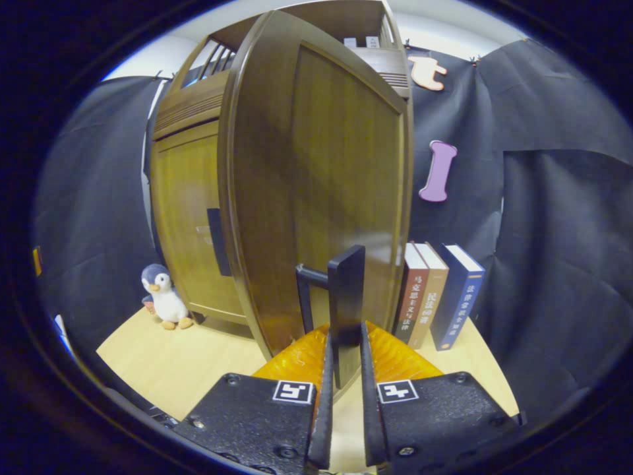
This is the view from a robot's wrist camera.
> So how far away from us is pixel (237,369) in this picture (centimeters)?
42.6cm
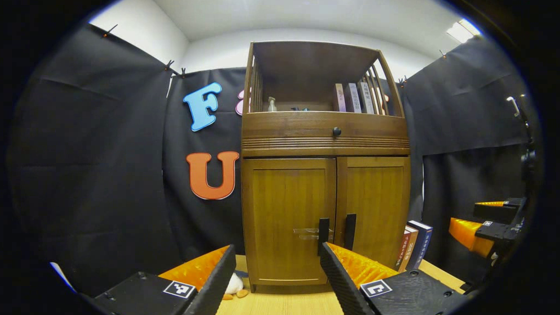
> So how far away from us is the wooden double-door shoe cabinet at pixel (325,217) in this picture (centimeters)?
46.6cm
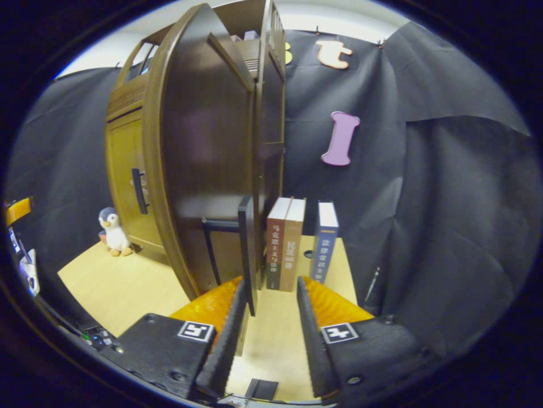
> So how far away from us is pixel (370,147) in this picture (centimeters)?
78.7cm
